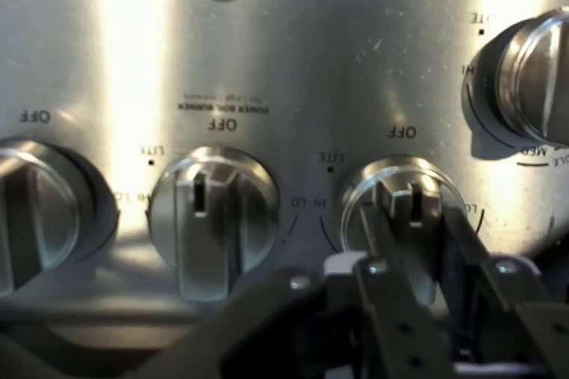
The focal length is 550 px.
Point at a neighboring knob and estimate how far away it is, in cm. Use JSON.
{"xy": [18, 189], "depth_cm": 15.7}
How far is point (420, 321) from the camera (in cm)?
10.0
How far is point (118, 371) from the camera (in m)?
0.25
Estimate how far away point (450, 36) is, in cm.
18.2
